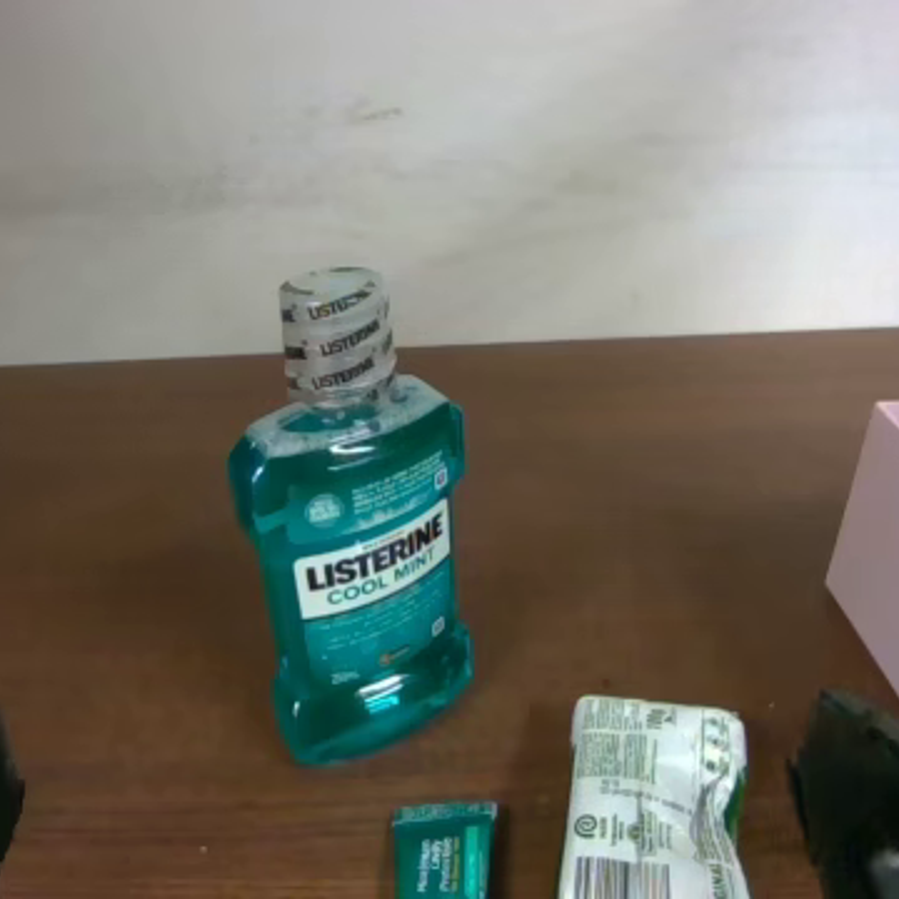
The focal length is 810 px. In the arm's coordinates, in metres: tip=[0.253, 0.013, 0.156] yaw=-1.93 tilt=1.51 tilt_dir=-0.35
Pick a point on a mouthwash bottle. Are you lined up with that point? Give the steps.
Mouthwash bottle: at (345, 465)
Spot straight below the gripper: below the image
Offset right in the image ≈ -0.022 m
Offset up in the image ≈ 0.138 m
Image right, in the arm's axes = (cos(yaw), sin(yaw)) = (cos(-1.93), sin(-1.93)) = (-0.352, -0.936)
Image up, in the arm's axes = (-sin(yaw), cos(yaw)) = (0.936, -0.352)
Move = offset right × image right + offset up × image up = -0.022 × (-0.352, -0.936) + 0.138 × (0.936, -0.352) = (0.137, -0.028) m
Goal = tip + move = (0.253, 0.013) + (0.137, -0.028) = (0.390, -0.015) m
Distance to move = √(0.137² + (-0.028)²) = 0.140 m
Lined up (within 0.02 m)? 0.140 ≥ 0.02, so no
